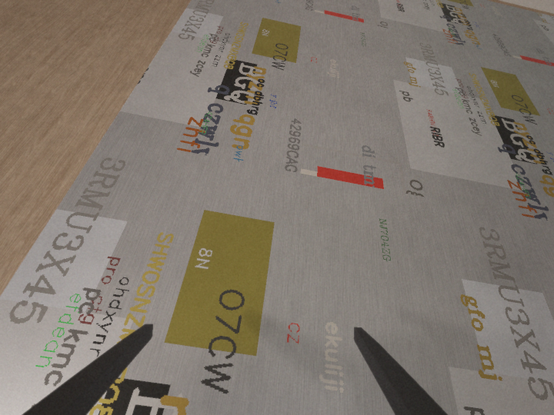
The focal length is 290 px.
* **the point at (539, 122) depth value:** 45.3cm
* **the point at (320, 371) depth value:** 21.7cm
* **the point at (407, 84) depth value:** 45.3cm
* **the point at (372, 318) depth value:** 24.4cm
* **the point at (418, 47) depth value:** 52.8cm
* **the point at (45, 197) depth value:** 126.2cm
